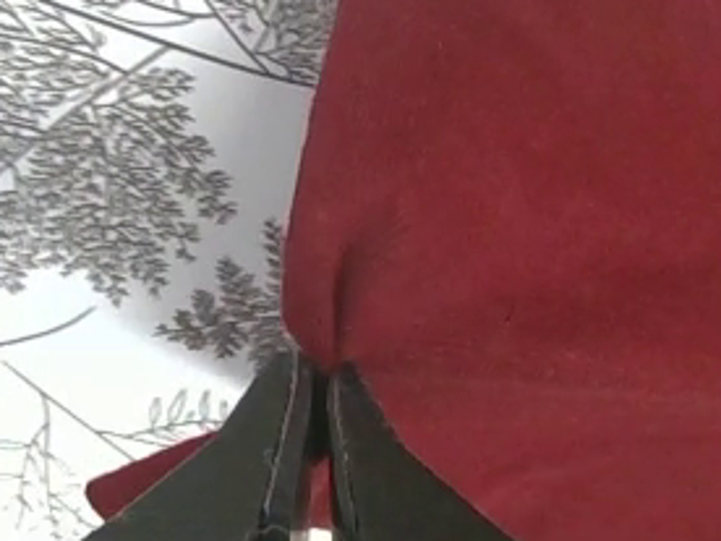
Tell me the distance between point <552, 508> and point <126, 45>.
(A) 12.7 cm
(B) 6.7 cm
A
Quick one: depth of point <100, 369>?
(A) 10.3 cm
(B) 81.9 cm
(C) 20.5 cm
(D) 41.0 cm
C
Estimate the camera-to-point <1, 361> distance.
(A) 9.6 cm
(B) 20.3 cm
B
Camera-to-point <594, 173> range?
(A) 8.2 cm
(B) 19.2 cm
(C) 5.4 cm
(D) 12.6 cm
B
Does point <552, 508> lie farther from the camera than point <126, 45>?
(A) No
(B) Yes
B
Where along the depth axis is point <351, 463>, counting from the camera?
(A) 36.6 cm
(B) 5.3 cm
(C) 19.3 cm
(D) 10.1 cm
D
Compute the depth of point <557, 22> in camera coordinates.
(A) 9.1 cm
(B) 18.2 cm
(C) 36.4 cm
B
